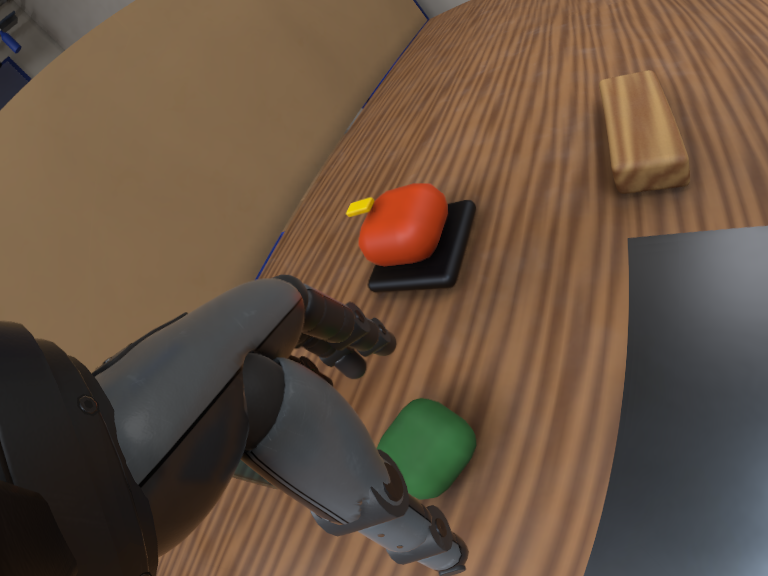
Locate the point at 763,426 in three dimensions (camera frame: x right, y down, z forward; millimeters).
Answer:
(185, 68, 107)

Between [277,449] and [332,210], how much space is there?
0.459 meters

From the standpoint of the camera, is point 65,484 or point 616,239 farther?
point 616,239

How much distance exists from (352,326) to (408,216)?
0.138 m

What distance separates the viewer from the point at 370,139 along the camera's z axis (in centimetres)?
58.8

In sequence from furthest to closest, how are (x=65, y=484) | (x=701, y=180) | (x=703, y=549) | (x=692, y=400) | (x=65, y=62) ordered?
(x=65, y=62), (x=701, y=180), (x=692, y=400), (x=703, y=549), (x=65, y=484)

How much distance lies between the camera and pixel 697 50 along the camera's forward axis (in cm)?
25.1

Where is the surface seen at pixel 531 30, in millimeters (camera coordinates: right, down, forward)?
(250, -437, 500)

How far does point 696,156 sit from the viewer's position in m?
0.207

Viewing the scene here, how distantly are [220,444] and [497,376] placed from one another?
0.641 feet

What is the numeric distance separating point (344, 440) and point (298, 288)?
0.215 feet

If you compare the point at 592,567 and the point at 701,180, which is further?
the point at 701,180

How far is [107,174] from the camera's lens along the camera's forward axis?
14.77 inches

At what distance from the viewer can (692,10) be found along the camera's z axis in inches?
11.21

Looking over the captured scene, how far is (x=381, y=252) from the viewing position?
0.976 ft

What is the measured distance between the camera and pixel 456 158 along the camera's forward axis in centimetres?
39.9

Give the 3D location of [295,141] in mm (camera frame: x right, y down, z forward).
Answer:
(-154, -254, 607)

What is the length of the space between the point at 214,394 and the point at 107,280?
1.441ft

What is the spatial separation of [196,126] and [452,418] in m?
0.517

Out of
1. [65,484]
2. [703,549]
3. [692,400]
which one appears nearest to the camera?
[65,484]

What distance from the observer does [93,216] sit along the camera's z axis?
1.192 ft

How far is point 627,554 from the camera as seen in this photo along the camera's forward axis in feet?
0.395

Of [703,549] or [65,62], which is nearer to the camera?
[703,549]
